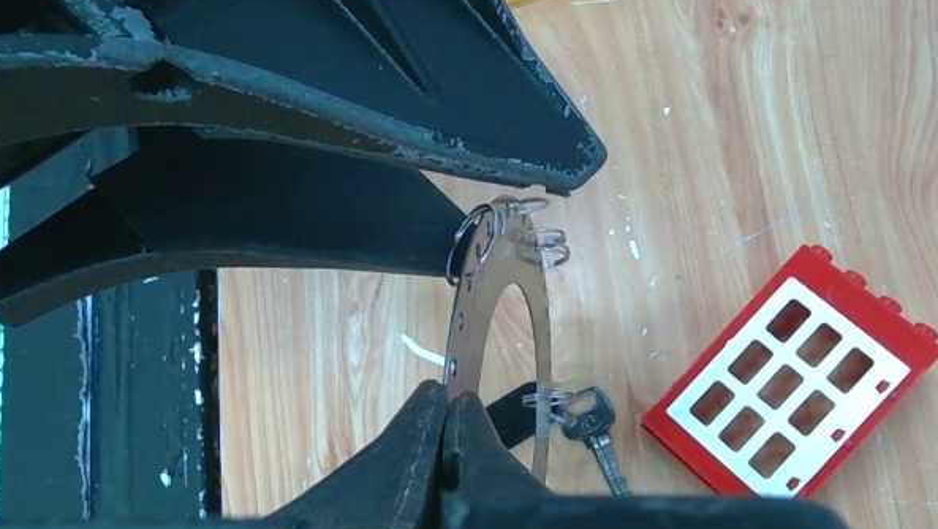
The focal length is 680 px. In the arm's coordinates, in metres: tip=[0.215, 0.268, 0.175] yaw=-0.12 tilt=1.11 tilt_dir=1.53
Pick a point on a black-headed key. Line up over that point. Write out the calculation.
Black-headed key: at (589, 415)
Where the gripper would land: (523, 439)
Offset right in the picture: about 0.029 m
Offset up in the picture: about 0.010 m
Picture right, in the arm's axes = (cos(yaw), sin(yaw)) = (cos(-0.12), sin(-0.12)) = (0.993, -0.120)
Picture up, in the arm's axes = (-sin(yaw), cos(yaw)) = (0.120, 0.993)
Move = offset right * picture right + offset up * picture up = 0.029 * (0.993, -0.120) + 0.010 * (0.120, 0.993) = (0.030, 0.006) m
Target = tip + move = (0.215, 0.268) + (0.030, 0.006) = (0.245, 0.274) m
Length of the move = sqrt(0.030^2 + 0.006^2) = 0.031 m
Lined up already (within 0.02 m)? 0.031 >= 0.02, so no
